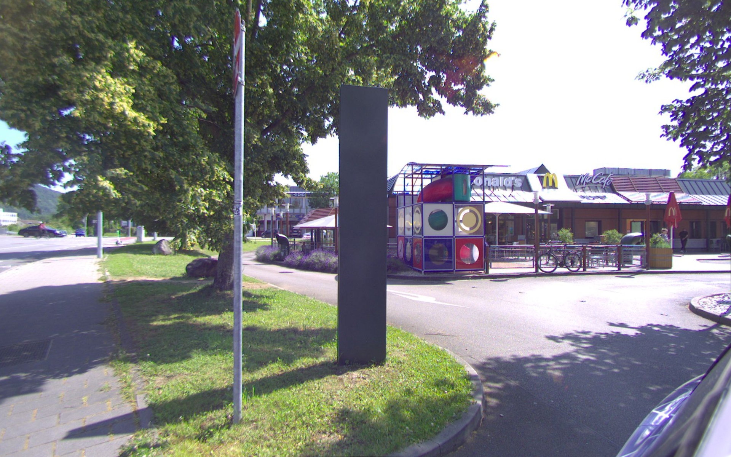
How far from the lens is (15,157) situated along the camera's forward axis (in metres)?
3.85

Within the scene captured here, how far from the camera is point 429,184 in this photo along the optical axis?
47.1 feet

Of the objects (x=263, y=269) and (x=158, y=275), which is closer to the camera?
(x=158, y=275)

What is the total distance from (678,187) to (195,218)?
33.8 meters

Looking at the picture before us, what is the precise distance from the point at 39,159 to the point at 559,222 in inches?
1119

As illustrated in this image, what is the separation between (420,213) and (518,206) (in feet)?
28.9

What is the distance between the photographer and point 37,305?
6501 millimetres

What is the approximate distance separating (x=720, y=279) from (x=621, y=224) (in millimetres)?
16310

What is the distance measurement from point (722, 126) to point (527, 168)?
67.5 feet

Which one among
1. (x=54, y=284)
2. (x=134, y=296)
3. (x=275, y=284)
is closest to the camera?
(x=134, y=296)

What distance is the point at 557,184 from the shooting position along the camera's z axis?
25.5m

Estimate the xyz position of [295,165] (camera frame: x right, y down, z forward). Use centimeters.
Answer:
(-131, -114, 760)

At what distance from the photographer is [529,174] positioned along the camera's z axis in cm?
2580

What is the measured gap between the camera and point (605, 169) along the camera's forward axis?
2965cm

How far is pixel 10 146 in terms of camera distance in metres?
3.81

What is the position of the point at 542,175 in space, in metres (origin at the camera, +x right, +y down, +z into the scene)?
(12.58, -3.25, 26.12)

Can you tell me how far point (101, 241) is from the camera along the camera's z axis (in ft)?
54.6

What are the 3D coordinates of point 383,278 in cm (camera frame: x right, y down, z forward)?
(84, 186, 1359)

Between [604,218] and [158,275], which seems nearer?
[158,275]

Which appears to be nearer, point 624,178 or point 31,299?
point 31,299

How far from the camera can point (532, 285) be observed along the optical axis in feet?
36.7

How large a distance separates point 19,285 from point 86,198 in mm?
7964

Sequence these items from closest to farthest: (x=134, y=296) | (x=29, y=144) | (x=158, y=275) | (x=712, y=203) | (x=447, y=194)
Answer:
(x=29, y=144), (x=134, y=296), (x=158, y=275), (x=447, y=194), (x=712, y=203)
